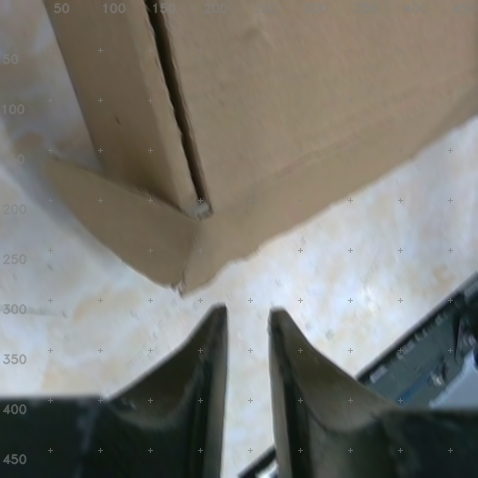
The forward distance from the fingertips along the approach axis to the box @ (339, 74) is 6.1 cm.
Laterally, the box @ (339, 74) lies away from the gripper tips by 2.7 cm right.
